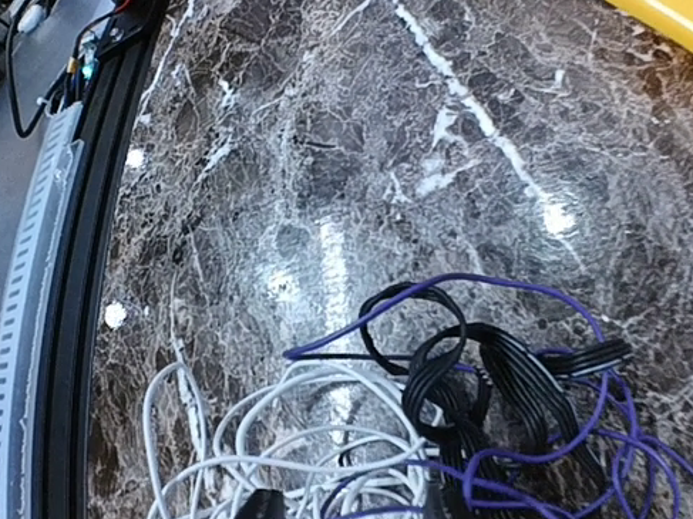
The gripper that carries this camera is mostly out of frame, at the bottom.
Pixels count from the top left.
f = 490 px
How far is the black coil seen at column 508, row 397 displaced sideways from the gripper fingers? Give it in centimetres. Right: 4.4 centimetres
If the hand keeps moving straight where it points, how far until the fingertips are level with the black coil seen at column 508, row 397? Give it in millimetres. 39 millimetres
